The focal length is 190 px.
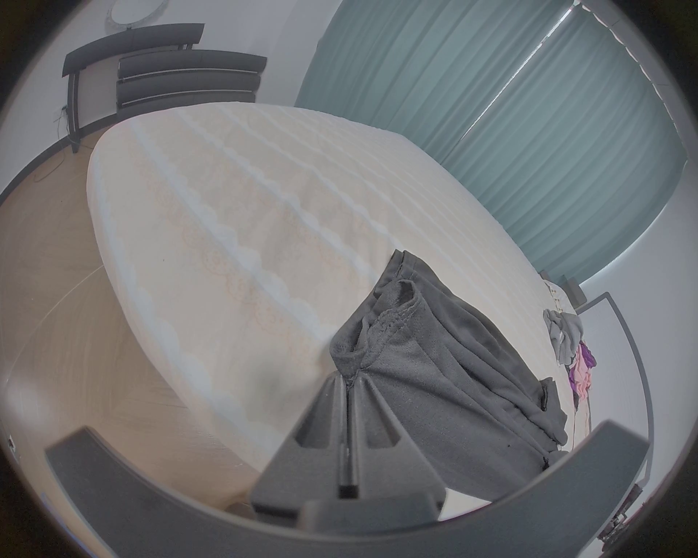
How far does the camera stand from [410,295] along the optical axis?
0.16 m

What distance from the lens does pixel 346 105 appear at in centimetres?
137.1

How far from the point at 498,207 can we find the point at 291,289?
1.75 metres

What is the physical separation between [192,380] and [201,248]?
8.8 centimetres

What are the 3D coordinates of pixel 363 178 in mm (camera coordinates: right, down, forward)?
(25, -170, 294)

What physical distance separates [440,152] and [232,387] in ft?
5.77

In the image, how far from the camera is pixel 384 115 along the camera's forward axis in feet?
4.20

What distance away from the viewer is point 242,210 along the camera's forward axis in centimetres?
14.7

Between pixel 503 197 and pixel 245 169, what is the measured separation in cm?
173.2

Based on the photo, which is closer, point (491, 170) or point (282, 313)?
point (282, 313)

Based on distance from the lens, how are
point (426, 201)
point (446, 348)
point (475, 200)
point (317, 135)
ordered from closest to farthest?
point (446, 348)
point (317, 135)
point (426, 201)
point (475, 200)

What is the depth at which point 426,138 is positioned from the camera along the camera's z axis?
48.37 inches

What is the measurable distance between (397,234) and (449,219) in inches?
9.84

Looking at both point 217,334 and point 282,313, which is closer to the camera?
point 217,334

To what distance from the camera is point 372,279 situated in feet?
0.58

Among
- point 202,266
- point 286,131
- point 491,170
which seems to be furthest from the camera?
point 491,170

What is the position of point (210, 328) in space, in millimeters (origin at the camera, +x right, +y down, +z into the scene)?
(-81, 29, 94)

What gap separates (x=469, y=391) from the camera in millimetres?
141

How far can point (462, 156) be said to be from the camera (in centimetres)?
115.9

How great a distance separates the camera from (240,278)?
11.8cm

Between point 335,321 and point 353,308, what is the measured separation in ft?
0.07

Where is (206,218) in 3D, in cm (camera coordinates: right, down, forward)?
(-11.4, -4.9, 12.6)

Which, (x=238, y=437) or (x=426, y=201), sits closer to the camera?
(x=238, y=437)
